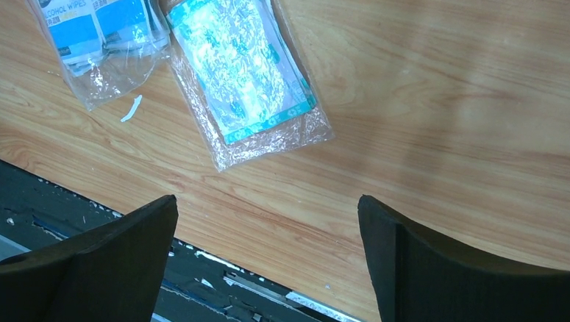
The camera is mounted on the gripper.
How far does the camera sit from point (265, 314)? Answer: About 28.4 cm.
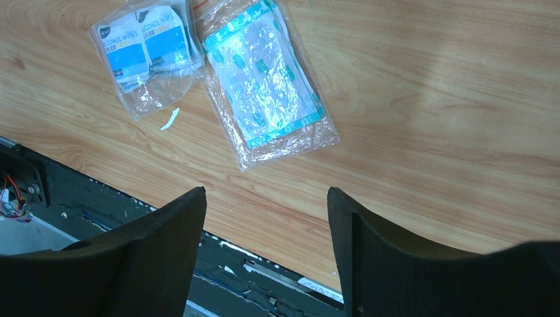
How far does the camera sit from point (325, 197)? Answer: About 22.6 cm.
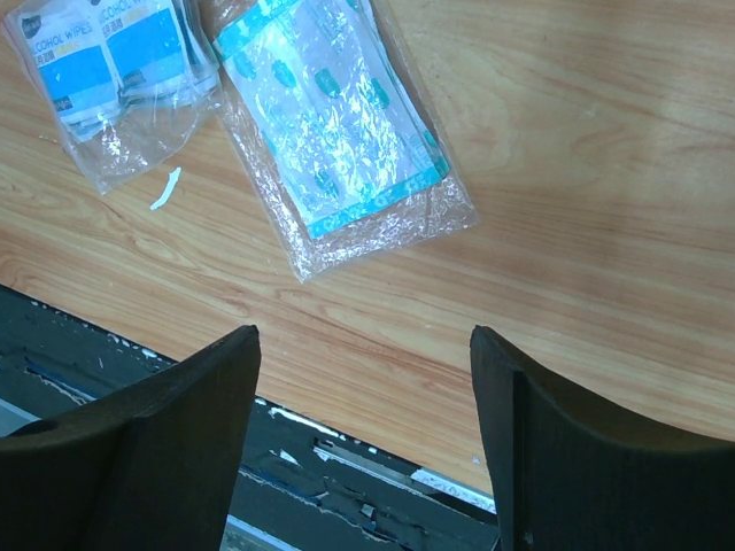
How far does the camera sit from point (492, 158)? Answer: About 17.5 cm.
